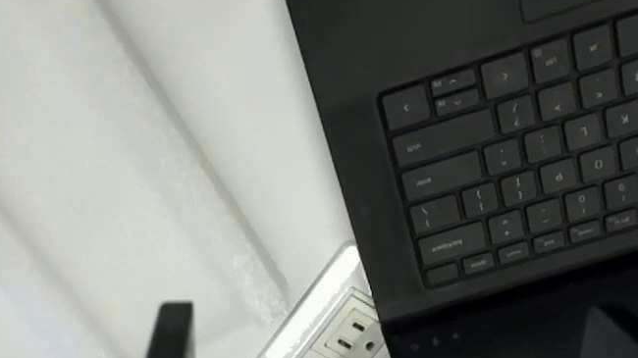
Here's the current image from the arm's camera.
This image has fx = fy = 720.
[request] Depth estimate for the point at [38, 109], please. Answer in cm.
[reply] About 32 centimetres from the camera.
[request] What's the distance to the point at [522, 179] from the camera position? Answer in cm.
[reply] The depth is 36 centimetres.
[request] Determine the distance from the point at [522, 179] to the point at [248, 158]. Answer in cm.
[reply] That's roughly 13 centimetres.
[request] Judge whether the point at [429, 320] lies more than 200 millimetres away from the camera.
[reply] Yes.
